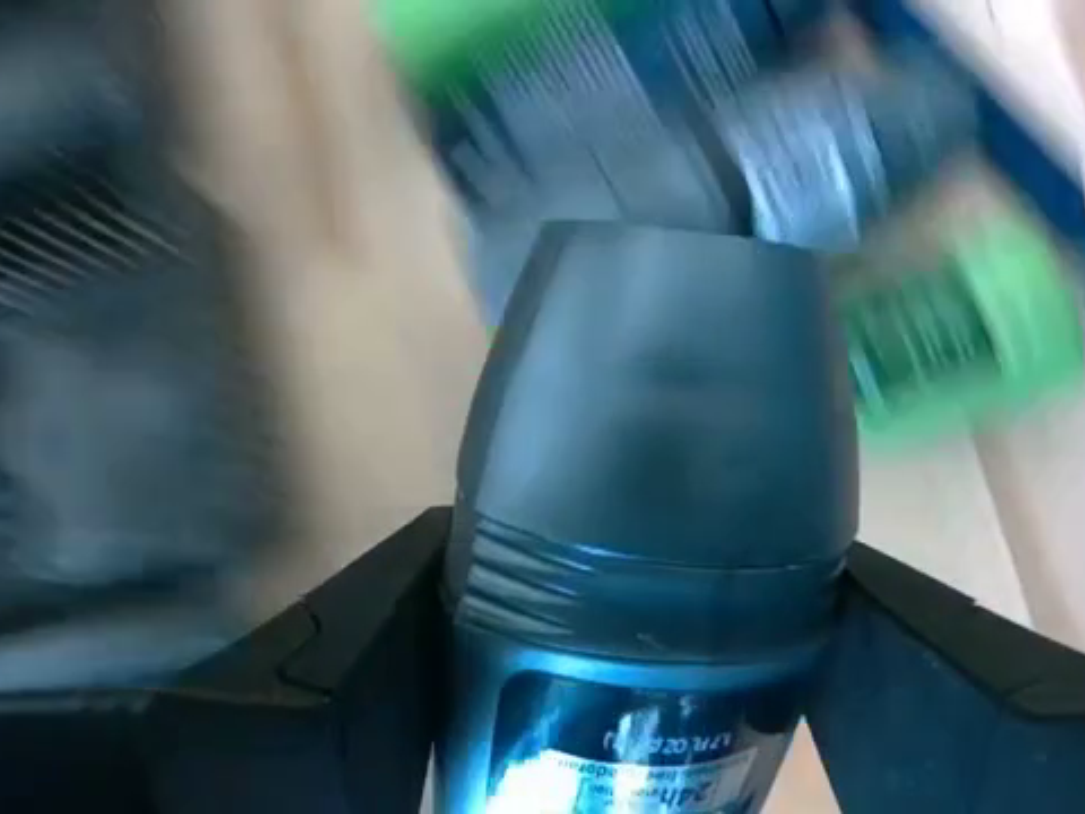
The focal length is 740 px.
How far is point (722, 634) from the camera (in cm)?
6.9
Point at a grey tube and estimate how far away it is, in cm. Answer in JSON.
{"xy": [652, 489], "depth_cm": 7.0}
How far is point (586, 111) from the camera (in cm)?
18.0
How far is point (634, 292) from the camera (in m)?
0.07
